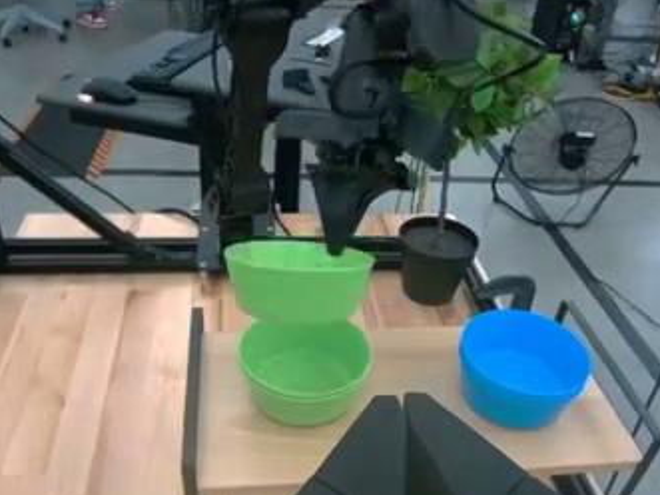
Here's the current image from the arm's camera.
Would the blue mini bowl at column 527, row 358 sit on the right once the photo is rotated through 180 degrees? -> No.
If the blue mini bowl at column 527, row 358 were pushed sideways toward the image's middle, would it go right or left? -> Left.
